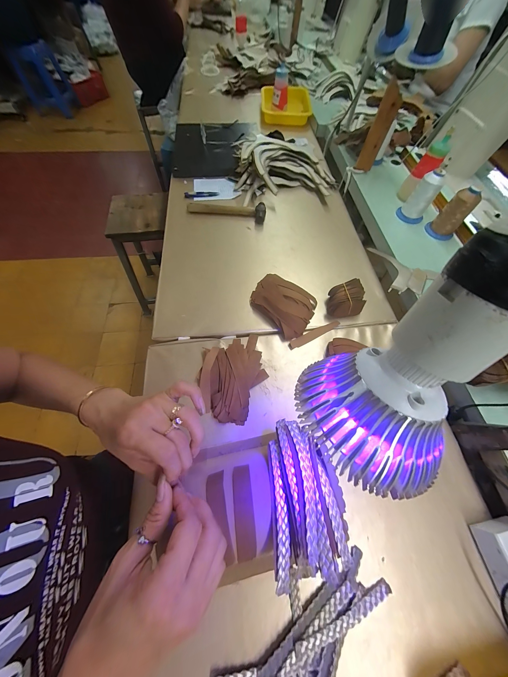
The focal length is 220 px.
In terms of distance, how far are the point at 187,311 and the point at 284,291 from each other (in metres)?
0.215

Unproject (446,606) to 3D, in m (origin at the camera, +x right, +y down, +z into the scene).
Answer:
(0.250, 0.349, 0.288)

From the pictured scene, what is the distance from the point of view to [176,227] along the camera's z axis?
61.1cm

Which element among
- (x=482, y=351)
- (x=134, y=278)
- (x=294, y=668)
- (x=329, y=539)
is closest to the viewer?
(x=482, y=351)

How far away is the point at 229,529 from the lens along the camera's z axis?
23.8 centimetres

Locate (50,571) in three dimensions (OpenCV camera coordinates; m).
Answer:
(-0.170, 0.195, 0.185)

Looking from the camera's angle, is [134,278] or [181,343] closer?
[181,343]

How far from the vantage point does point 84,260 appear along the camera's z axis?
1.310 meters

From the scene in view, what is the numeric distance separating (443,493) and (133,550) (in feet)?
1.427

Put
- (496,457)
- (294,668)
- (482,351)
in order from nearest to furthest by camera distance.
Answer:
(482,351)
(294,668)
(496,457)

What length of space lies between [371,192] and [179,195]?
2.134 feet

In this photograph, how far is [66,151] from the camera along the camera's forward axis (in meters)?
1.640

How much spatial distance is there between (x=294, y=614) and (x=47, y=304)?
5.515 ft

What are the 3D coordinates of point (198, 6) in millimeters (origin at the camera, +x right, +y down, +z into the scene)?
(-230, -1385, 923)

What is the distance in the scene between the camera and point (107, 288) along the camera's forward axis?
51.10 inches

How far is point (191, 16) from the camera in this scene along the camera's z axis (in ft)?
3.227

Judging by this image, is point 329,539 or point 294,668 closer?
point 329,539

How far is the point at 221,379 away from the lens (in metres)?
0.392

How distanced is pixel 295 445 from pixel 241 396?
0.140 meters

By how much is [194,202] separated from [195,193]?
37 millimetres

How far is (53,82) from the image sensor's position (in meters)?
1.683

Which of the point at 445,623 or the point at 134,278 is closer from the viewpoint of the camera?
the point at 445,623

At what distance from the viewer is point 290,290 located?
0.475m
